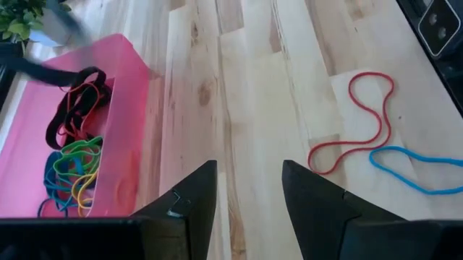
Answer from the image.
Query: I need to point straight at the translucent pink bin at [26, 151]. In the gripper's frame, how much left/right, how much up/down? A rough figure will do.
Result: left by 322 mm, down by 91 mm
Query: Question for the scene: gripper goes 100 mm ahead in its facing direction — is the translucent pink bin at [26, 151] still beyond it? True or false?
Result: true
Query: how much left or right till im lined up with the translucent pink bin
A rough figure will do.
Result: left by 322 mm
